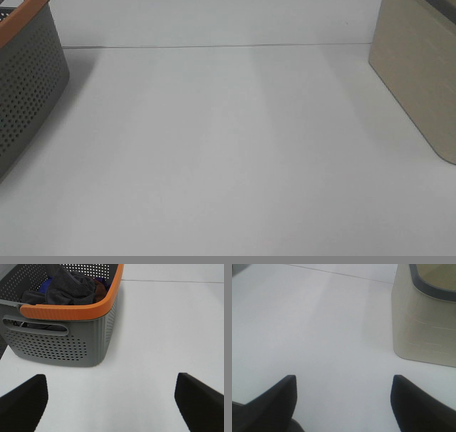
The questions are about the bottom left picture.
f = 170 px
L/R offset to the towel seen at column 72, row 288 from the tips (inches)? Something like 3.7 in to the left.
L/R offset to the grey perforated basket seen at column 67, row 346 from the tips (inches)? Something like 3.4 in to the left.
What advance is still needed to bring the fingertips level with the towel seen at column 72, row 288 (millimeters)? 358 mm more.
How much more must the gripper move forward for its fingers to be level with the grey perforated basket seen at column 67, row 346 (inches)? 8.8 in or so.
